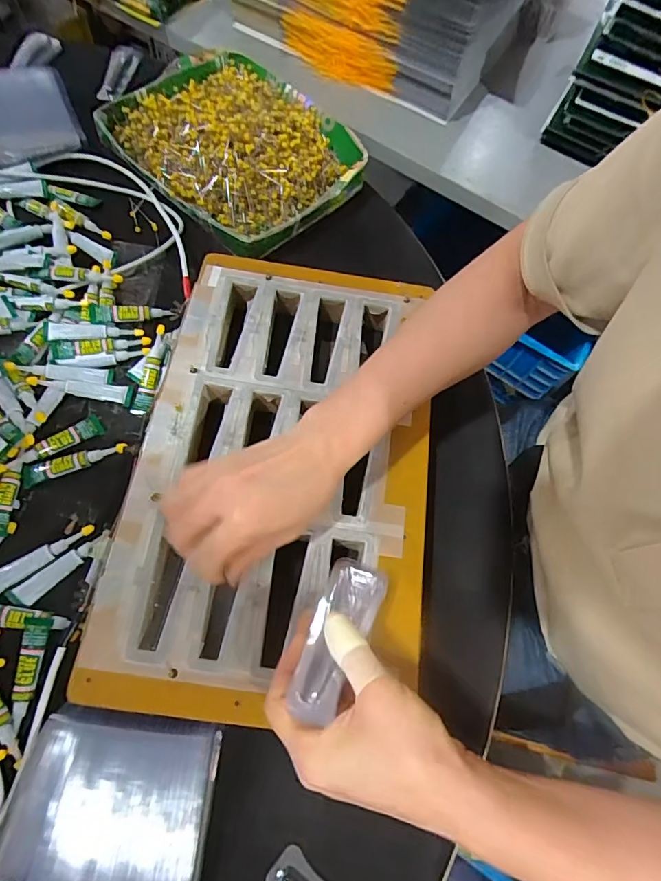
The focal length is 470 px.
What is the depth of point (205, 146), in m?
0.510
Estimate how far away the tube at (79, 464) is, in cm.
38.9
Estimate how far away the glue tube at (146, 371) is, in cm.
42.3
